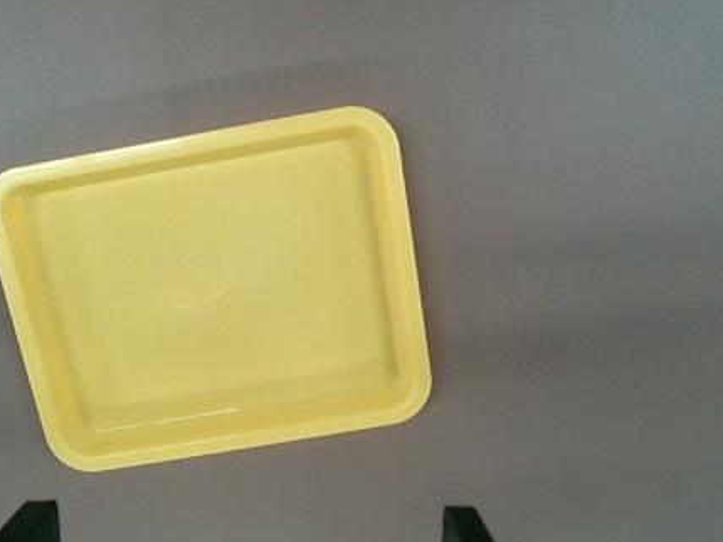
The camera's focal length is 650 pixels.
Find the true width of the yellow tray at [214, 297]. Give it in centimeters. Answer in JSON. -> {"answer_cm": 32.9}
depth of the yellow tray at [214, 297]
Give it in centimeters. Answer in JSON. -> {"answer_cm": 55.6}
